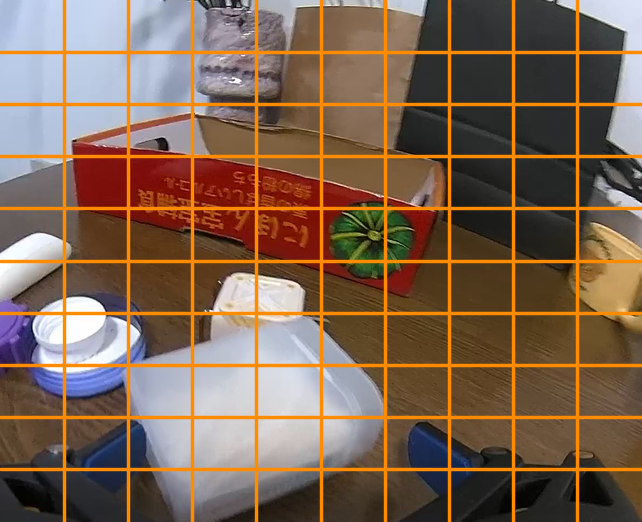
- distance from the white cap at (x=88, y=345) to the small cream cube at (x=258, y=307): 3.4 in
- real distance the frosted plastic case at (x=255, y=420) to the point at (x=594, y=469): 4.1 in
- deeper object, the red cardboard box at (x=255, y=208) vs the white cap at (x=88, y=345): The red cardboard box
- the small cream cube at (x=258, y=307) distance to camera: 7.5 in
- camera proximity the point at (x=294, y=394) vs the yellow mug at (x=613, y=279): The point at (x=294, y=394)
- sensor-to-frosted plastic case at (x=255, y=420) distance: 4.9 in
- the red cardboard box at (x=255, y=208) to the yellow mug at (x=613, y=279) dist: 14.3 in
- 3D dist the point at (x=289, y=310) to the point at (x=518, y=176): 14.8 in
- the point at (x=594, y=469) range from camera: 2.7 in
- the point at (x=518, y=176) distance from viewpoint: 17.3 in
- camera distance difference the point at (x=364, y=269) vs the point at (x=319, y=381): 6.0 in
